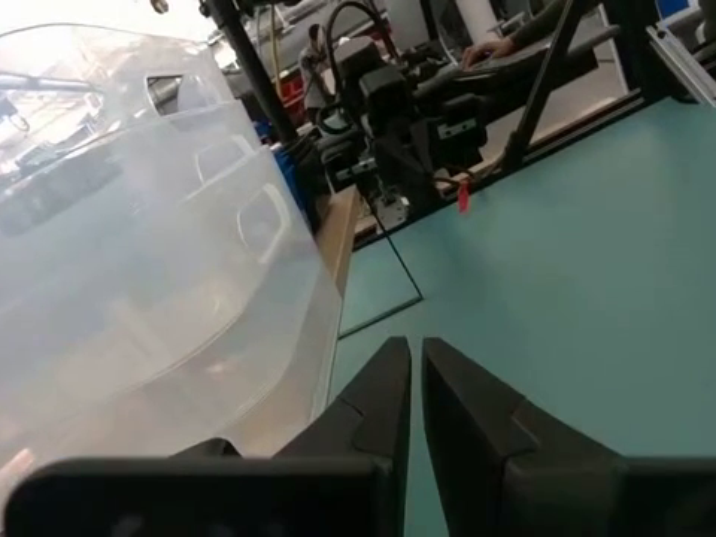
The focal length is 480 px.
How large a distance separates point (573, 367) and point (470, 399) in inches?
9.67

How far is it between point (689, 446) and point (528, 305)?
5.87 inches

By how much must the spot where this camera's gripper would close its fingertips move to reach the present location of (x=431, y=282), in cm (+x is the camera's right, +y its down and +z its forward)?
(5.6, -0.7, 34.0)

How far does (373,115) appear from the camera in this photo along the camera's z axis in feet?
1.618

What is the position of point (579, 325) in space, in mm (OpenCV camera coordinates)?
(145, 38, 311)

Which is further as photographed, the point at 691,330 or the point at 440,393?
the point at 691,330

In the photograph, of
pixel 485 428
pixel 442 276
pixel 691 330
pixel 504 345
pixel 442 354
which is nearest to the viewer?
pixel 485 428

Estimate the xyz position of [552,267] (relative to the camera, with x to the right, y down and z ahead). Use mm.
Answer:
(153, -1, 374)

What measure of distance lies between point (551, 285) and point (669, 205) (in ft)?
0.362

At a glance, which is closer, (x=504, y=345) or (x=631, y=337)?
(x=631, y=337)

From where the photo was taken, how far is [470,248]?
0.461 meters

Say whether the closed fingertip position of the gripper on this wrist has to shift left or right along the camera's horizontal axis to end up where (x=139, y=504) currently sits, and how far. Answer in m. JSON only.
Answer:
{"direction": "left", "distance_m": 0.029}

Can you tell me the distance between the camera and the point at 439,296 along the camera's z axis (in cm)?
42.3

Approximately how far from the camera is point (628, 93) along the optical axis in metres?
0.558

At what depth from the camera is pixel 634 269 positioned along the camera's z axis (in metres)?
0.325

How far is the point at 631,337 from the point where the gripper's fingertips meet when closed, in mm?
230

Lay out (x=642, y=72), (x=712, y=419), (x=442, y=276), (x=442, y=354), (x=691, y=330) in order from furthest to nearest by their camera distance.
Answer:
(x=642, y=72), (x=442, y=276), (x=691, y=330), (x=712, y=419), (x=442, y=354)

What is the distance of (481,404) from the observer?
0.071 metres

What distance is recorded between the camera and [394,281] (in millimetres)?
488

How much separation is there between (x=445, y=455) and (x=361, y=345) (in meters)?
0.348

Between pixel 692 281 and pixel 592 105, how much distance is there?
35.9cm

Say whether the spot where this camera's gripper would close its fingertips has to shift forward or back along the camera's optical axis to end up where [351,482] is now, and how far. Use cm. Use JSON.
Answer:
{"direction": "back", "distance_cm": 7.4}

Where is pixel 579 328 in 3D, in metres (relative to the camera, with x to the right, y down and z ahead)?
(0.144, 0.039, 0.309)

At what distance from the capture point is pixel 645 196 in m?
0.382

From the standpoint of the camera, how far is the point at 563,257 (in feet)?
1.237

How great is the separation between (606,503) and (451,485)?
0.046m
